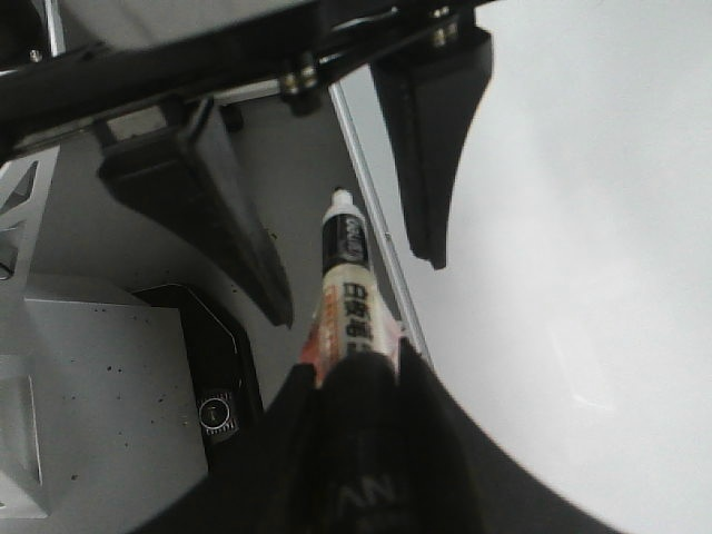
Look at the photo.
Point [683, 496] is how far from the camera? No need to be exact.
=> 315mm
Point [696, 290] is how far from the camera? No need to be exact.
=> 305mm
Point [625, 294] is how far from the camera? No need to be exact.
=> 335mm
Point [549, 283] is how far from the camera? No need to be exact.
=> 376mm
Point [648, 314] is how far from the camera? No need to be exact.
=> 326mm
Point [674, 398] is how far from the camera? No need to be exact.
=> 317mm
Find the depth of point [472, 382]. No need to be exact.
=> 436mm
